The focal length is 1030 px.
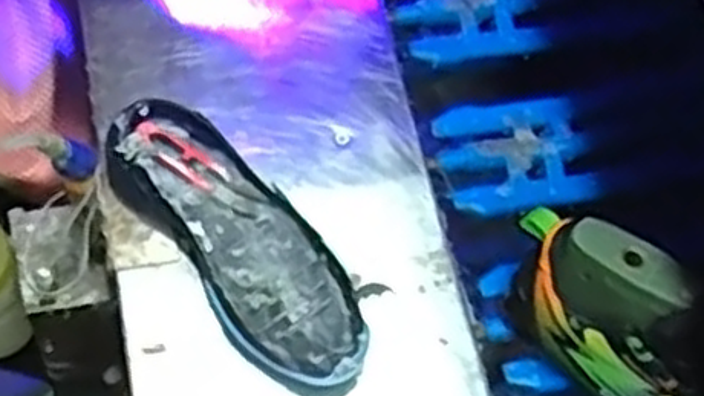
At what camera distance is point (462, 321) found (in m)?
0.731

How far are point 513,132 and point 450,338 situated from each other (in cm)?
20.0

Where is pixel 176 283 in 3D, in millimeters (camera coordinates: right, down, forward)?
(-122, 60, 708)

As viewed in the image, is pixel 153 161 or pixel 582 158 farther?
pixel 582 158

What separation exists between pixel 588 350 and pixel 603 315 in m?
0.035

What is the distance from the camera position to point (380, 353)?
2.334 feet

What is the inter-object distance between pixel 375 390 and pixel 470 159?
213mm

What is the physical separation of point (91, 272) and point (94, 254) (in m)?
0.017

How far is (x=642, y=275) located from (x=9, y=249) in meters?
0.441

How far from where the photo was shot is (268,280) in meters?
0.704

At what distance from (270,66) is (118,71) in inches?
4.61

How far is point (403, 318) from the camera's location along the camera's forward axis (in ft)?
2.370

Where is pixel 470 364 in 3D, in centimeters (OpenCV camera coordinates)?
(8.1, 11.4, 71.6)

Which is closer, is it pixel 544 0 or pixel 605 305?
pixel 605 305

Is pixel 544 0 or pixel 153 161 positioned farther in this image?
pixel 544 0

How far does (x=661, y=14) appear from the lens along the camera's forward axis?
892 millimetres

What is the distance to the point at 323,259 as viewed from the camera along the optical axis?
0.721 meters

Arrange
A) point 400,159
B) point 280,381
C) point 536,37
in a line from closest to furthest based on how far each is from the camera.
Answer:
point 280,381 < point 400,159 < point 536,37

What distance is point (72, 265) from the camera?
75.2cm

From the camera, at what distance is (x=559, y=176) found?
83.8 centimetres

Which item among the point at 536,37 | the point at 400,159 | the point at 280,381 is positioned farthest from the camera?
the point at 536,37

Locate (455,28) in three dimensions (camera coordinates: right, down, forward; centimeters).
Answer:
(8.5, -14.2, 88.7)

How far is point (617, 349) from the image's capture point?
690 millimetres
